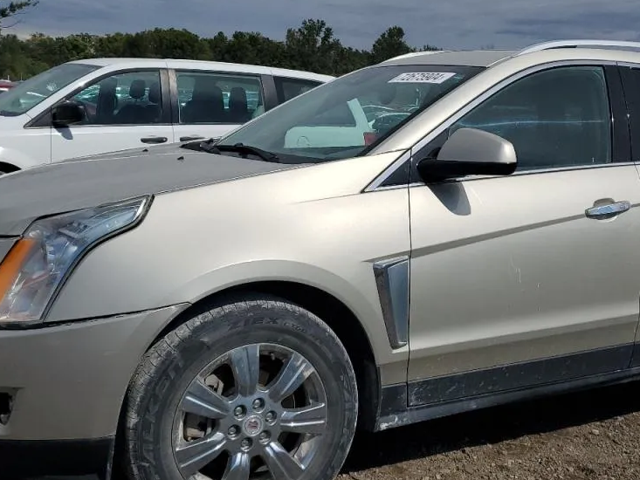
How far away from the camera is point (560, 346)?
3819 mm

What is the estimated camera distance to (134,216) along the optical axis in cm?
313

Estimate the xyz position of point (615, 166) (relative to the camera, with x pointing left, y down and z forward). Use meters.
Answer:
(-1.26, -0.31, 3.94)

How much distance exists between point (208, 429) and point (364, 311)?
0.67m

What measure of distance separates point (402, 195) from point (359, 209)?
196 mm

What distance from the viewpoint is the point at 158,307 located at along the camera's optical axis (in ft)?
9.96

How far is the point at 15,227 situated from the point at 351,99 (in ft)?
5.58

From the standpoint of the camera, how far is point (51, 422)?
9.97 feet

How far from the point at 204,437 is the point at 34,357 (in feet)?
1.97

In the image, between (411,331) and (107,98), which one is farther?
(107,98)

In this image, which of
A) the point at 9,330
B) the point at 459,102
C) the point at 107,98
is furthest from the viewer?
the point at 107,98

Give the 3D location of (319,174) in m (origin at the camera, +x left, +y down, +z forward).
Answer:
(0.00, -0.24, 3.41)

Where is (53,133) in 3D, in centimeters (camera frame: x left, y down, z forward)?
(227, -92, 826)

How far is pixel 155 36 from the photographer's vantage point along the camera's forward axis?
75.1 m

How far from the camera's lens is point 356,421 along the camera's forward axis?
3495 millimetres

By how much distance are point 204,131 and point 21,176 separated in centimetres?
478

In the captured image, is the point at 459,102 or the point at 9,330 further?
the point at 459,102

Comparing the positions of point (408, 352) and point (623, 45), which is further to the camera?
point (623, 45)

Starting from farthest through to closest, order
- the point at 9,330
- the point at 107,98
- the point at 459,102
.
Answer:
the point at 107,98 → the point at 459,102 → the point at 9,330

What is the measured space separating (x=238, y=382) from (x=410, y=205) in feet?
2.93

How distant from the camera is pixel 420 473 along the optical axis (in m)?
3.88

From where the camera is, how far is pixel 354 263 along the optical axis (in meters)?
3.33

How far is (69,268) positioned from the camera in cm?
303
